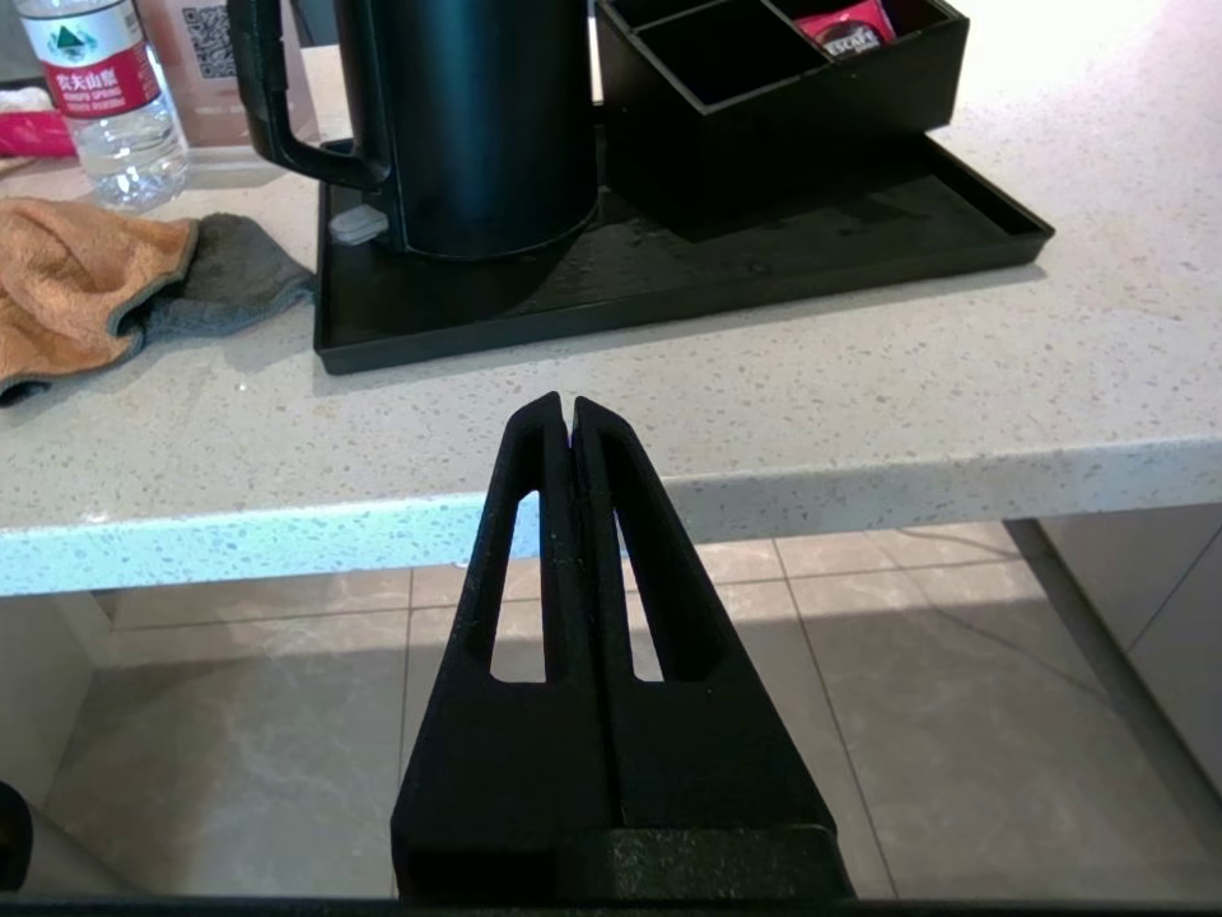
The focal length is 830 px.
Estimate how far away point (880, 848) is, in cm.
107.5
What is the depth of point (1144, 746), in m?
1.124
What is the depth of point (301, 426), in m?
0.379
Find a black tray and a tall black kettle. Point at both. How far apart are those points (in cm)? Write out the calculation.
Black tray: pixel (910, 220), depth ≈ 44.1 cm
Tall black kettle: pixel (470, 163), depth ≈ 41.9 cm
Offset in the image plane ≈ 23.7 cm
Depth offset = 44.1 - 41.9 = 2.2 cm
Total distance = √(offset in the image plane² + depth offset²) = √(23.7² + 2.2²) = 23.8 cm
